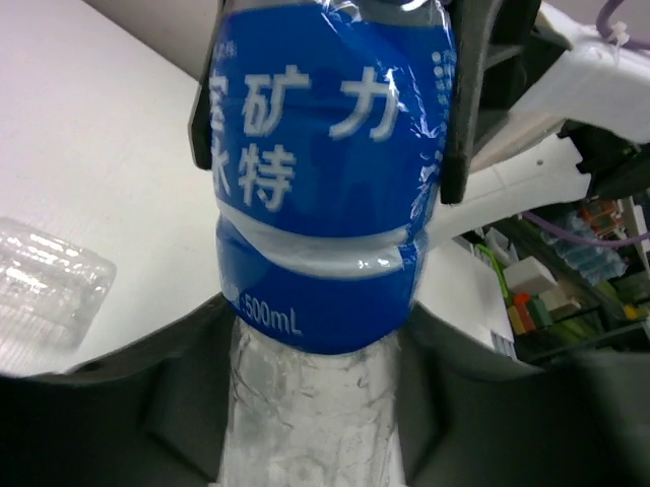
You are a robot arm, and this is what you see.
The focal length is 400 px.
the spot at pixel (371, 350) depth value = 4.2 in
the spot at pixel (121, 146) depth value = 17.9 in
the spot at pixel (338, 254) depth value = 3.5 in
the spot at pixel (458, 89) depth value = 3.5 in
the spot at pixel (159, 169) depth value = 18.8 in
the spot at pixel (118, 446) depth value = 2.5 in
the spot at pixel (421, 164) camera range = 3.3 in
